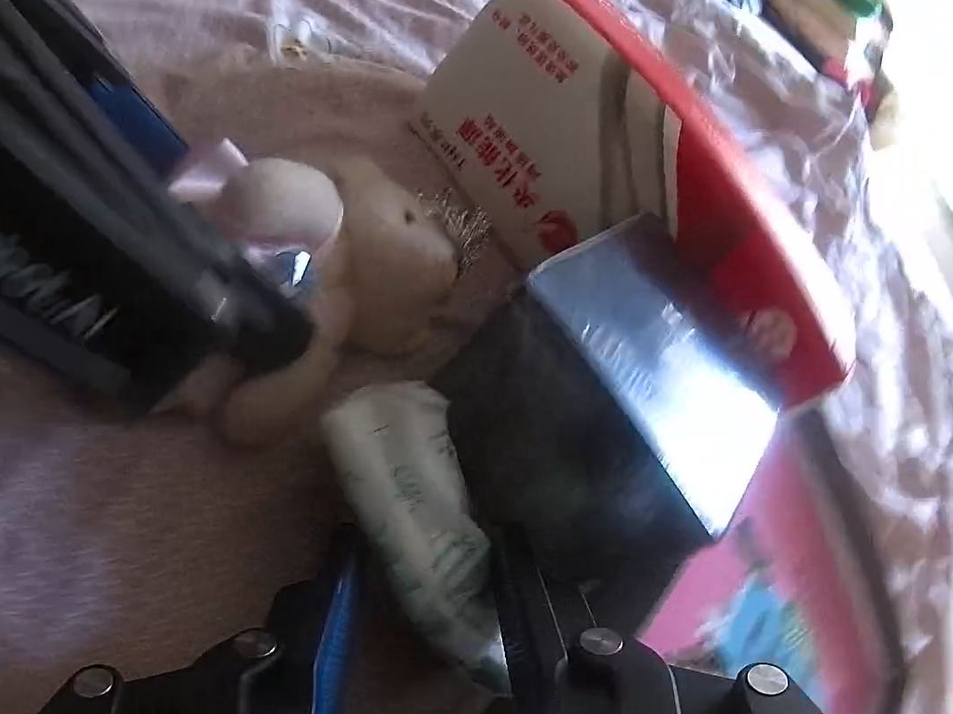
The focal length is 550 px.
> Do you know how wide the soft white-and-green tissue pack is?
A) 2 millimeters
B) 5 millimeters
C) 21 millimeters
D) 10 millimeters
C
